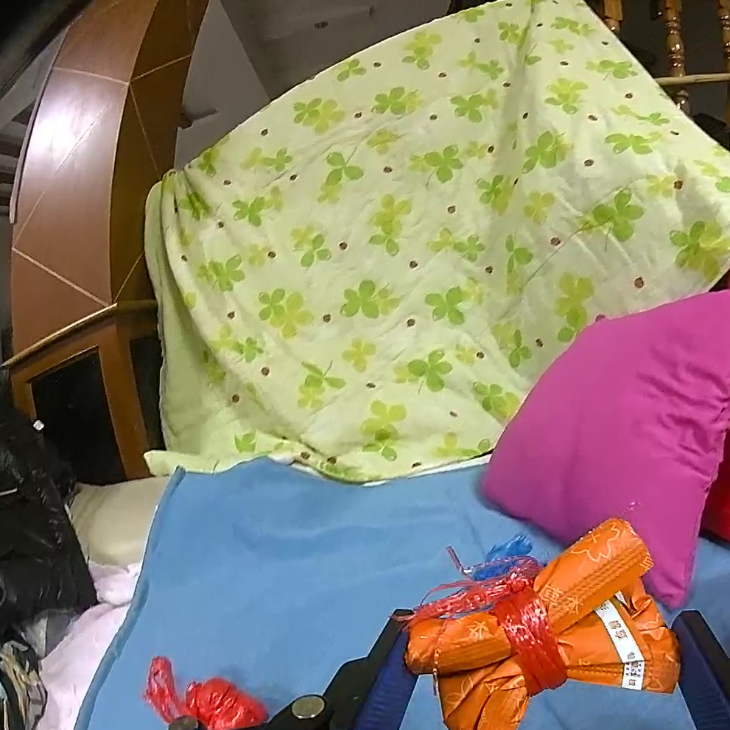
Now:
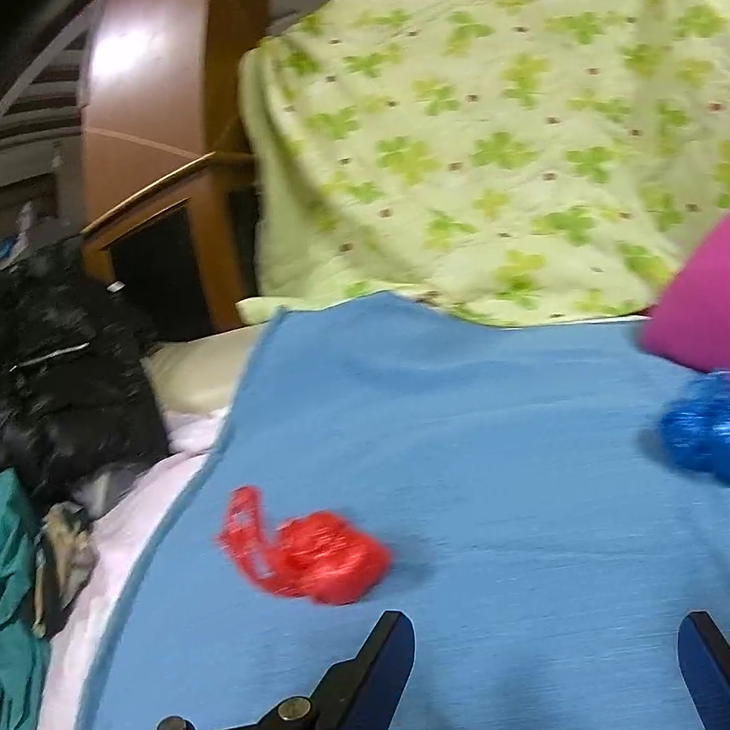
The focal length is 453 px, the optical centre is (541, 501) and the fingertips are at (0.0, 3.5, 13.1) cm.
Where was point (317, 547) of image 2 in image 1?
[215, 705]
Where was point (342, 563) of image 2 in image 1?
[232, 718]
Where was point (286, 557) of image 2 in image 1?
[194, 712]
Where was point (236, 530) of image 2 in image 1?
[156, 689]
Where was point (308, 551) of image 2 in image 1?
[209, 708]
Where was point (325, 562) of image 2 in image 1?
[221, 716]
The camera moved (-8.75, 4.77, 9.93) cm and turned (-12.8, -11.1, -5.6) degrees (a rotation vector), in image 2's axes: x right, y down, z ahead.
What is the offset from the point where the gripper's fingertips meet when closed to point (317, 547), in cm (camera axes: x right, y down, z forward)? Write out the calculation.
In image 1: (215, 705)
Lens distortion: too large to triangulate
Estimated depth ≈ 26.0 cm
Right of the camera ≈ -14.2 cm
Down from the camera ≈ 2.9 cm
From the fingertips = (right, down, depth) - fingertips = (-14.2, 2.9, 26.0) - (0.0, 3.5, 13.1) = (-14.2, -0.6, 12.9) cm
If I closed now, would that point be between the fingertips? no
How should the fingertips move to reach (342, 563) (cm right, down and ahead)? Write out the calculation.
In image 1: (232, 718)
Lens distortion: too large to triangulate
Estimated depth ≈ 25.7 cm
Right of the camera ≈ -12.3 cm
Down from the camera ≈ 3.9 cm
From the fingertips = (right, down, depth) - fingertips = (-12.3, 3.9, 25.7) - (0.0, 3.5, 13.1) = (-12.3, 0.4, 12.6) cm
If I closed now, would that point be between the fingertips? no
